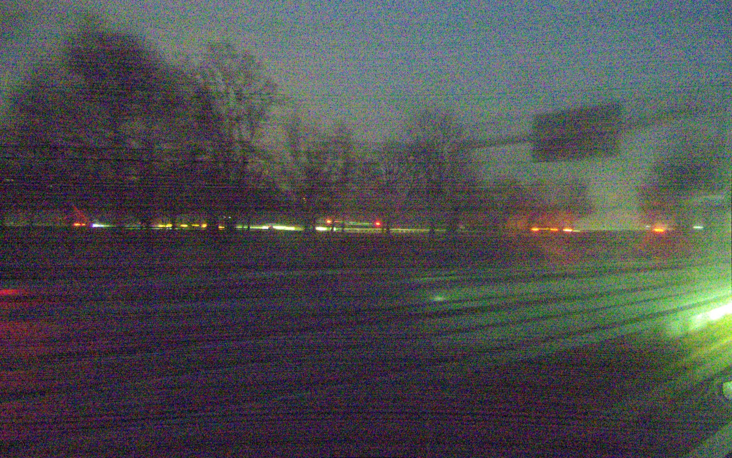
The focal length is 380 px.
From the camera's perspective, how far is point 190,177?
1926cm

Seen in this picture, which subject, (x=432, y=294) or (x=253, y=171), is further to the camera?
(x=253, y=171)

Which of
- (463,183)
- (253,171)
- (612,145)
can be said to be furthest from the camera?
(463,183)

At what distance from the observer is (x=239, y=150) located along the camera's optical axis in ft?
87.0

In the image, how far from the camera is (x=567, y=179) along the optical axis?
61.3 meters

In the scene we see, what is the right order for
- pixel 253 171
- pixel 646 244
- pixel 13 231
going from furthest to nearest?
1. pixel 13 231
2. pixel 646 244
3. pixel 253 171

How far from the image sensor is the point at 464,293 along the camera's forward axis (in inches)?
105

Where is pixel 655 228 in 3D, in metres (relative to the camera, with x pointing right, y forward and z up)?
(52.22, 68.32, 0.65)

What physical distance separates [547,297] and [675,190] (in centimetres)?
6733

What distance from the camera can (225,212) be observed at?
39.5 m

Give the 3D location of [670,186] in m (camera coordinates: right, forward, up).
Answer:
(42.98, 53.48, 6.24)

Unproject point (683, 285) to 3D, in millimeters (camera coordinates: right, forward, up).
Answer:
(3977, 4743, -649)

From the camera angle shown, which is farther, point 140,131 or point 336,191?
point 336,191

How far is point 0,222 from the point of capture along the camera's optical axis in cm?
4449

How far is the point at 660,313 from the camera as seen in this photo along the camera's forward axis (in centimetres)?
440

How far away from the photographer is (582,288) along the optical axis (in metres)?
3.62

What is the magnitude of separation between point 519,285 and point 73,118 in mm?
19203

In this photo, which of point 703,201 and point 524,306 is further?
point 703,201

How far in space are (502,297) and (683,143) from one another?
2664 inches

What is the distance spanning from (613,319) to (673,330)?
6.64 ft

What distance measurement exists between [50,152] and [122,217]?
6081 mm

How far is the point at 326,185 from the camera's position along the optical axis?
24.9 metres

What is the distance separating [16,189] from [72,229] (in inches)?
834
